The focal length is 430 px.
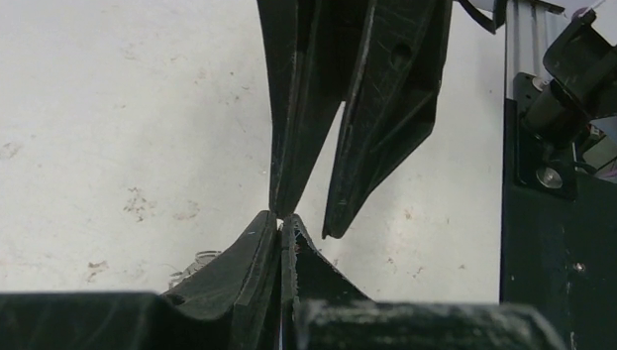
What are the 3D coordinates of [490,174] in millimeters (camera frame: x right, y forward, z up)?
(207, 492, 1)

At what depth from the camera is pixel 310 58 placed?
0.585 ft

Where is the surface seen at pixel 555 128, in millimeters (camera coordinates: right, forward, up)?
(286, 503, 54)

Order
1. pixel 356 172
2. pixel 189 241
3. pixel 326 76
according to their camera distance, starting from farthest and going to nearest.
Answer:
1. pixel 189 241
2. pixel 326 76
3. pixel 356 172

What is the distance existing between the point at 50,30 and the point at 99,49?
70mm

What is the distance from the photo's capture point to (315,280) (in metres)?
0.087

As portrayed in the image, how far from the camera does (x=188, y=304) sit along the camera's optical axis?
0.071m

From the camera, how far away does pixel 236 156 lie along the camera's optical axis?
17.62 inches

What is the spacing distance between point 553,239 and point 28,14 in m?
0.666

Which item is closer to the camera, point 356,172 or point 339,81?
point 356,172

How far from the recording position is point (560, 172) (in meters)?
0.502

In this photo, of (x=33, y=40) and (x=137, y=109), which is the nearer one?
(x=137, y=109)

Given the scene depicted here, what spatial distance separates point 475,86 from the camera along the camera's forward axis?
57.6 centimetres

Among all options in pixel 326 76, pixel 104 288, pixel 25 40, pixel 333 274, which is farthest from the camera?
pixel 25 40

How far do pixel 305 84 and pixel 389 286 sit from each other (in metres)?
0.265

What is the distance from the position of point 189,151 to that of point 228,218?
0.089m

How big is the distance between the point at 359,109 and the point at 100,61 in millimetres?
434

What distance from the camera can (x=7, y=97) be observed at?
0.443 m

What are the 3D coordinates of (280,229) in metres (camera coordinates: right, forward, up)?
(-0.009, 0.138, -0.018)

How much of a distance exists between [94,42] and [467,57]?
0.497 m

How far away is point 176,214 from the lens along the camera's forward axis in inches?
15.69

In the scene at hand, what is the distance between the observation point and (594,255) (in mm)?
448

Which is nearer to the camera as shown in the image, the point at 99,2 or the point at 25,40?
the point at 25,40
